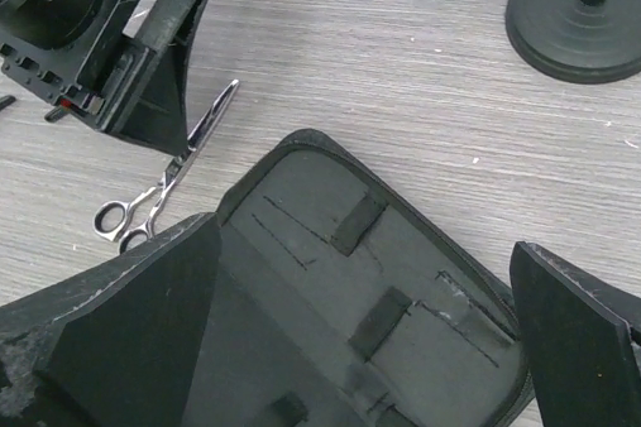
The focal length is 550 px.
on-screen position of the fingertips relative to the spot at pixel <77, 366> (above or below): above
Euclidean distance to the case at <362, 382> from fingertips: 17.9 cm
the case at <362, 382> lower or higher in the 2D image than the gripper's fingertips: lower
